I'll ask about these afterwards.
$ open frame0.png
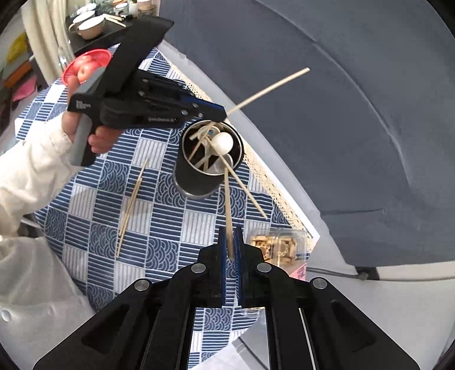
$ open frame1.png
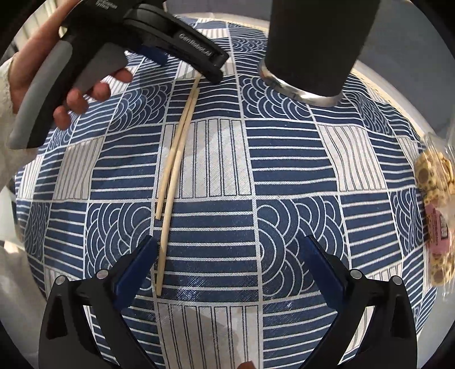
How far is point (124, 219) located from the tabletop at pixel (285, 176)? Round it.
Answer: 0.13m.
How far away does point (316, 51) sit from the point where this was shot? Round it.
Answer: 0.11m.
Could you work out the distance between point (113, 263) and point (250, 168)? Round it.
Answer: 0.13m.
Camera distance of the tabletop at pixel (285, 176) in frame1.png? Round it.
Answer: 0.13m.
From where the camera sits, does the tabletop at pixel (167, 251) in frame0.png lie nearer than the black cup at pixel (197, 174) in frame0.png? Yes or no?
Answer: No.
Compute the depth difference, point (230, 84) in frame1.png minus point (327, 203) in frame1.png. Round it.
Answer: 0.05m.
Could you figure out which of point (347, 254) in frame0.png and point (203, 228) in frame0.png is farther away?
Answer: Point (347, 254) in frame0.png.
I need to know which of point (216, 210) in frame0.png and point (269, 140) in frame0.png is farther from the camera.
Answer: Point (269, 140) in frame0.png.
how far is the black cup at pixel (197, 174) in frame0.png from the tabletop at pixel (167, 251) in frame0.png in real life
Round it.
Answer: 0.20m.
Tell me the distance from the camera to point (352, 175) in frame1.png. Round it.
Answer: 0.13m.
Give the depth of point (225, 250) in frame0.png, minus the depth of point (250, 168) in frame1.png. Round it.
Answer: -0.04m.
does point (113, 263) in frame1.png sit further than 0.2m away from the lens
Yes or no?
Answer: No.
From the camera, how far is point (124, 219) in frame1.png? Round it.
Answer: 0.12m.
